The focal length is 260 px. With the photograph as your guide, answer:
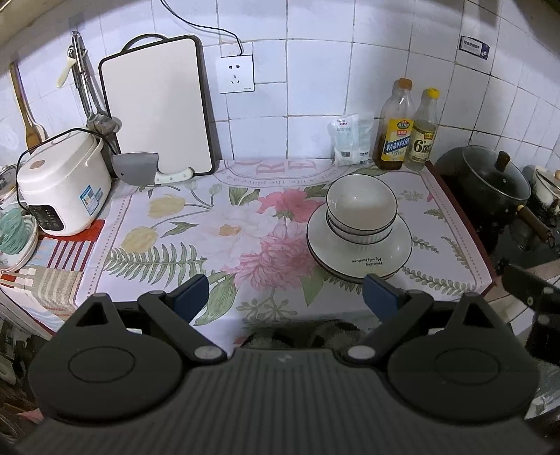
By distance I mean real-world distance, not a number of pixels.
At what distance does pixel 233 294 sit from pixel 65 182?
17.76 inches

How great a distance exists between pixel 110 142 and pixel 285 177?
492 mm

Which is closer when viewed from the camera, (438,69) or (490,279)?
(490,279)

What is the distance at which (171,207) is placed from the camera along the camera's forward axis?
59.0 cm

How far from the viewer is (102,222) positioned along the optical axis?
55.9cm

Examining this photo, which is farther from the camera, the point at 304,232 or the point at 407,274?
the point at 304,232

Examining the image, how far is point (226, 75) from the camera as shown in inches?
20.99

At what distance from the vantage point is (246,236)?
0.531 metres

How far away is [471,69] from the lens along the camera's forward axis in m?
0.502

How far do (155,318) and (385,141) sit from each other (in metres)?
0.671

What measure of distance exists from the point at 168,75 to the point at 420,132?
64.7cm

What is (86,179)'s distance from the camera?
0.499 meters

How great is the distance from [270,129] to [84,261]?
57.0cm

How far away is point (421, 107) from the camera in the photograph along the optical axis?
23.14 inches

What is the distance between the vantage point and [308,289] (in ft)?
1.471

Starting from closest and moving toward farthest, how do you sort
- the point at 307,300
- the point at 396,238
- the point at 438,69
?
the point at 307,300 → the point at 396,238 → the point at 438,69

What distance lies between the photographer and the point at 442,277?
17.75 inches

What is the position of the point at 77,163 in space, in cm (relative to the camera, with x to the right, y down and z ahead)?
(-47.8, -12.6, 46.2)

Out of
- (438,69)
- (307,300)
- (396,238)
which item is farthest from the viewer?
(438,69)

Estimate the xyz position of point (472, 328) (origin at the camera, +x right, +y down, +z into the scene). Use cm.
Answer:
(5.8, 3.4, 6.0)

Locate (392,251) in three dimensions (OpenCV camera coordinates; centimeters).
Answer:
(20.4, 6.2, 46.2)

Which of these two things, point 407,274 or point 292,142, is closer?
point 407,274

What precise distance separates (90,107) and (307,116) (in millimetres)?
588
